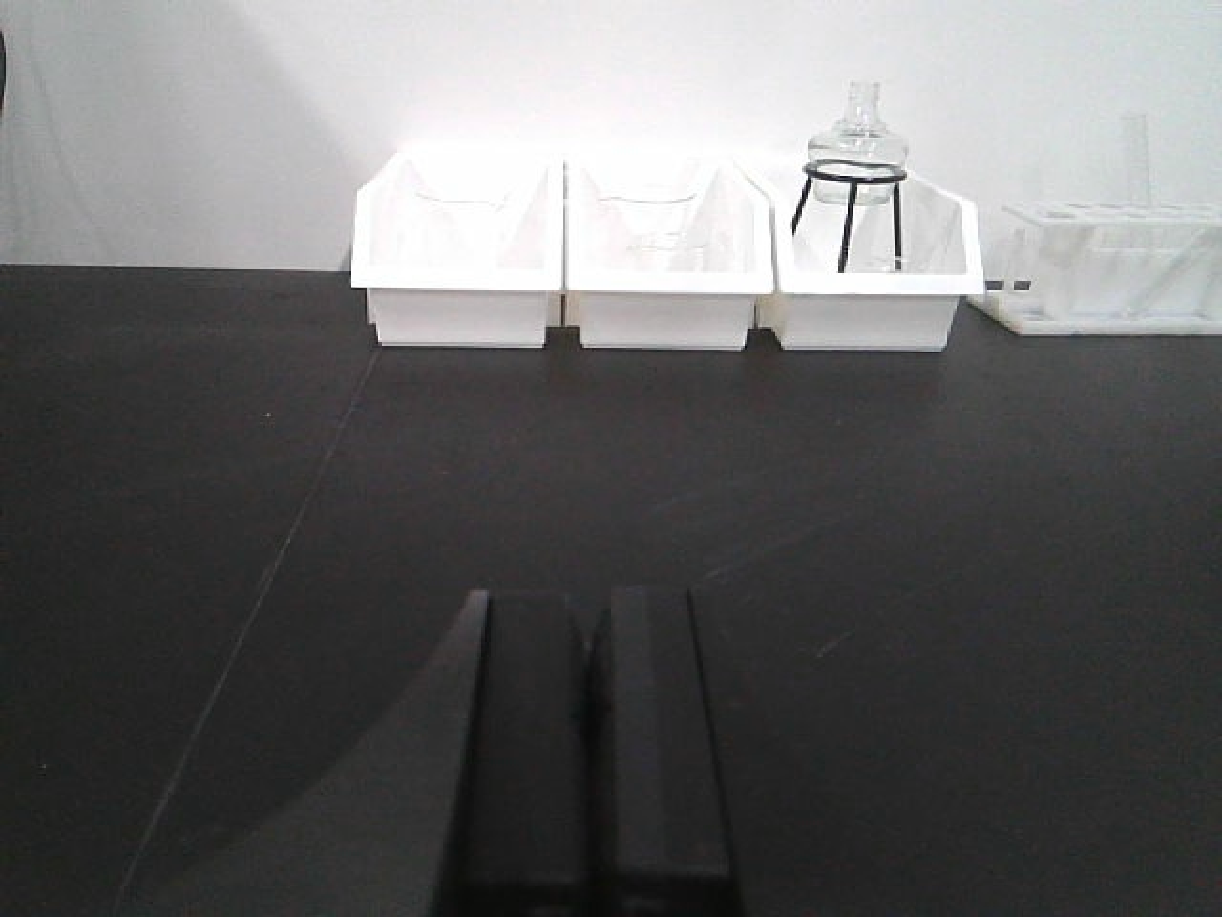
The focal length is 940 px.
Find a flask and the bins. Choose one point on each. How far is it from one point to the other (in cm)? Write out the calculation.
Flask: pixel (856, 149), depth ≈ 71.6 cm
Bins: pixel (659, 306), depth ≈ 70.3 cm
Offset across the image ≈ 19.1 cm
Depth offset = 71.6 − 70.3 = 1.3 cm
Total distance = √(offset across the image² + depth offset²) = √(19.1² + 1.3²) = 19.1 cm
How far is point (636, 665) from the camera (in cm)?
9.6
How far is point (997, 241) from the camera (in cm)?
90.8
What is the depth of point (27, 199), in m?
0.859
